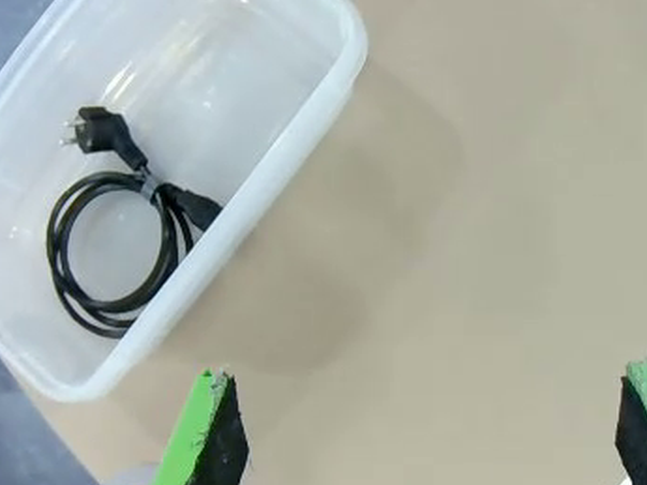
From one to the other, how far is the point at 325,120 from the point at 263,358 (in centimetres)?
18.8

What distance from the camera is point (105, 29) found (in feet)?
1.638

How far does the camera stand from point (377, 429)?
1.653 ft

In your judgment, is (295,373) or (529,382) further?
(295,373)

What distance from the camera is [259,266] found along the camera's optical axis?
0.531 m

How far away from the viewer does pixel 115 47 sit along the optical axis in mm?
520

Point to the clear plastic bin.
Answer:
[302,150]

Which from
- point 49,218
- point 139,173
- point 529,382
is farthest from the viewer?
point 49,218

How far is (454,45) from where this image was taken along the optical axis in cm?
51.7

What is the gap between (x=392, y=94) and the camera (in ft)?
1.713

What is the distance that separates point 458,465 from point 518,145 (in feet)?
0.822

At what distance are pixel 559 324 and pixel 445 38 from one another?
24.3cm

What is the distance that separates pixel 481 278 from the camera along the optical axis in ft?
1.637

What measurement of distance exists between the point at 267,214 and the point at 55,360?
19.8cm

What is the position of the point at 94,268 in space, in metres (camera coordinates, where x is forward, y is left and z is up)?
(0.539, 0.189, -0.023)

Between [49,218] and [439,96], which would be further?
[49,218]

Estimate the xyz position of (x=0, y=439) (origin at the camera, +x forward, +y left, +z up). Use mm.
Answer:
(1561, 835, -500)

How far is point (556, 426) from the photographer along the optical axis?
480 millimetres
